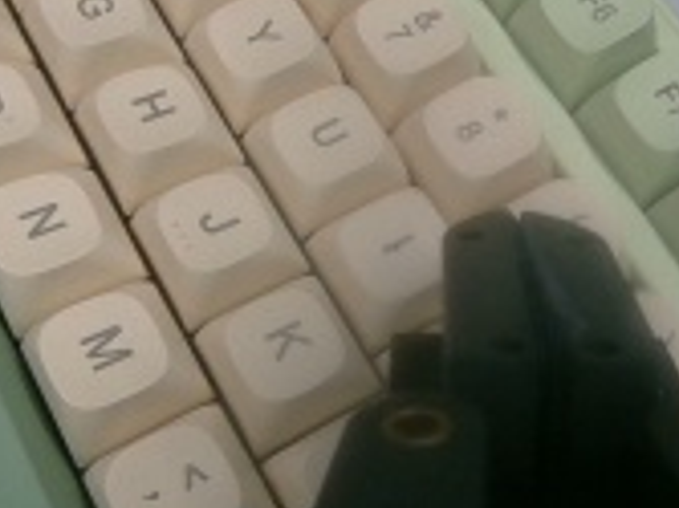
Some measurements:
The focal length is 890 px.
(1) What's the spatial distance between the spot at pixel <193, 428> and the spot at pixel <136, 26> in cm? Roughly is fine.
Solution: 6cm.
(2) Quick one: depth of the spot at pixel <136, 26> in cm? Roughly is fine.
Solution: 13cm.
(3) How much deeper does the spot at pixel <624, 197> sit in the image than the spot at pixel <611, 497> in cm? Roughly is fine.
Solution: 5cm.
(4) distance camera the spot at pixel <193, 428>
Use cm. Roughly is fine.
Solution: 10cm.
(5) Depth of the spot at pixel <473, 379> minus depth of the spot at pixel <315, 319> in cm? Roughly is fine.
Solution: -3cm.
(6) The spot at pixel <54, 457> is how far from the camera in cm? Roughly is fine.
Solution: 11cm.
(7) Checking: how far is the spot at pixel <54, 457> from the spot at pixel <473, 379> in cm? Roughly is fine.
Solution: 6cm.
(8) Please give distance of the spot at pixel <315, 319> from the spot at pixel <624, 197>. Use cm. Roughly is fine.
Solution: 5cm.
